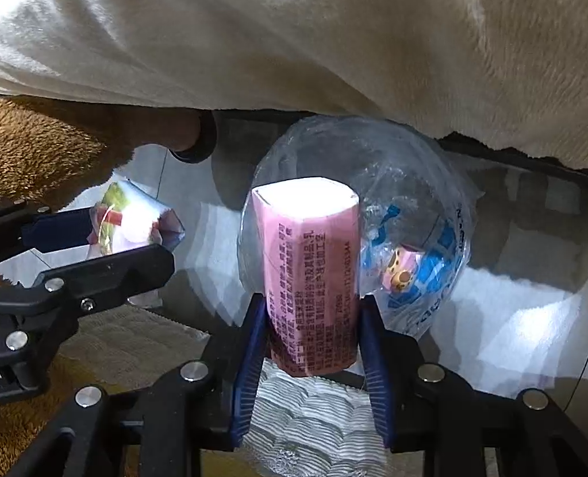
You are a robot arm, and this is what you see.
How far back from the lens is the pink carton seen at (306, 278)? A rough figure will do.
10 centimeters from the camera.
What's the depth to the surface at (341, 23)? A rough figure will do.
That's 8 centimeters.
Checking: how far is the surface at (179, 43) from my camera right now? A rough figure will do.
Its depth is about 11 centimeters.
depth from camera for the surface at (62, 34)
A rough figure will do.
Close to 11 centimeters.
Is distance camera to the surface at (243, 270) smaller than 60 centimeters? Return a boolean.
True
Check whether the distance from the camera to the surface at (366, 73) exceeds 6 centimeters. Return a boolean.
True
